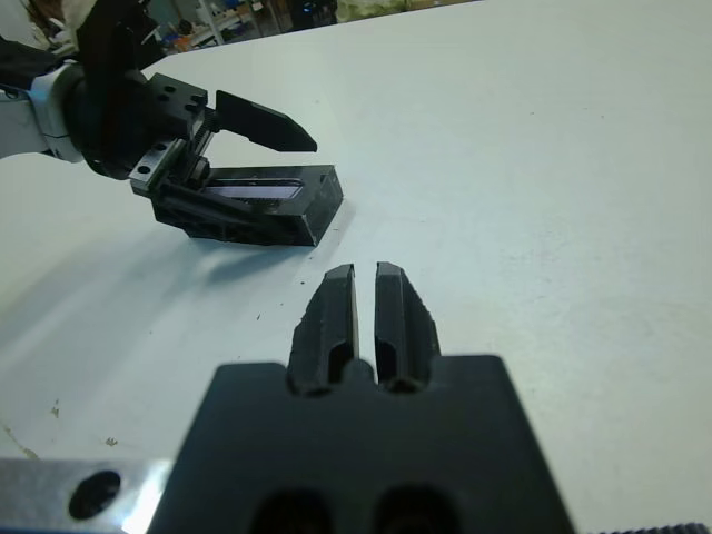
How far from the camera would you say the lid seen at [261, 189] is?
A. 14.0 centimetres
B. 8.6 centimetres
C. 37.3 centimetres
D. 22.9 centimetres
D
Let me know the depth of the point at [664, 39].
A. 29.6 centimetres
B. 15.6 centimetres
A
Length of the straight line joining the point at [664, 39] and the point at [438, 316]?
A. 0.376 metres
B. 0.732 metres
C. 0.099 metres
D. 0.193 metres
A
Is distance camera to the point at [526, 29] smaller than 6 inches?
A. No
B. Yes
A
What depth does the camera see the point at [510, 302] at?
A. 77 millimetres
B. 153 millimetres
B
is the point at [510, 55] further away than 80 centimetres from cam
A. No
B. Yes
A
